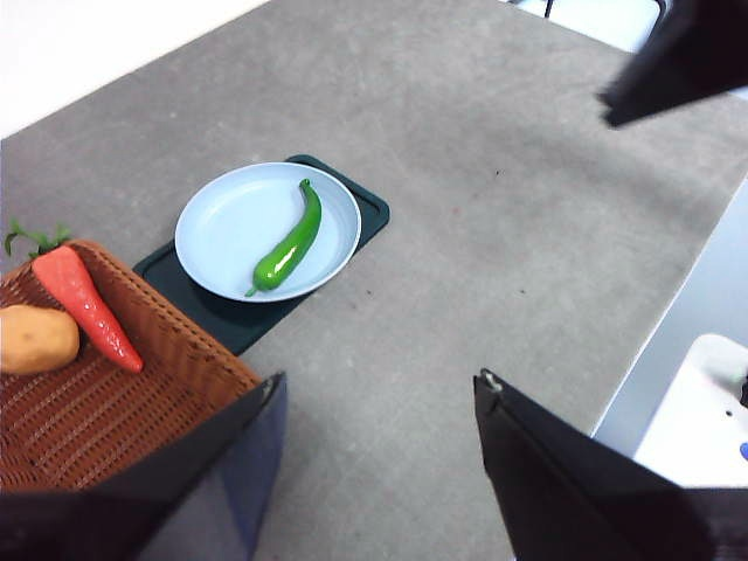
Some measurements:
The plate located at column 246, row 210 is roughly 19.9 centimeters across.
